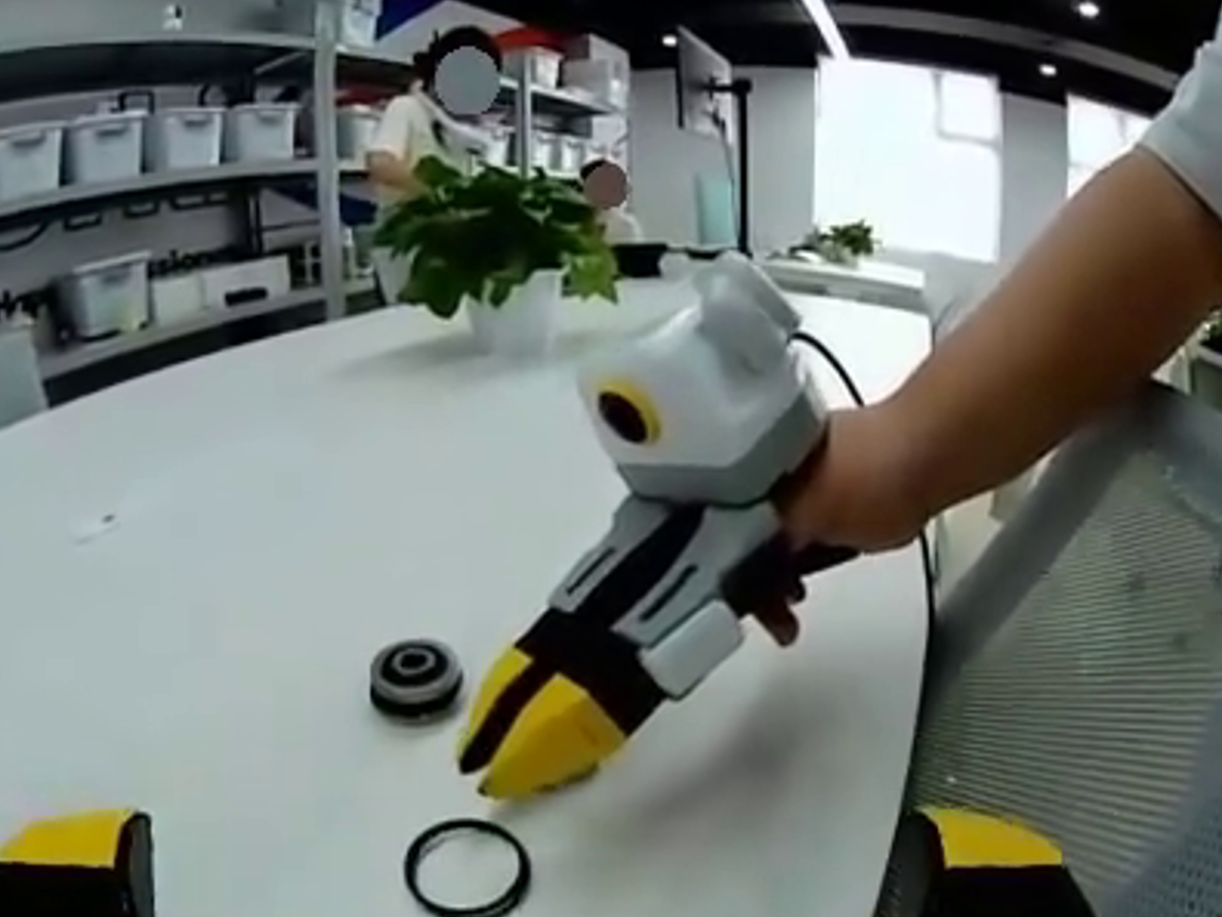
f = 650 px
From the camera's viewpoint, the closer of the potted plant and the wheel is the wheel.
To fit around the wheel, the fingers should spread 1.6 inches.
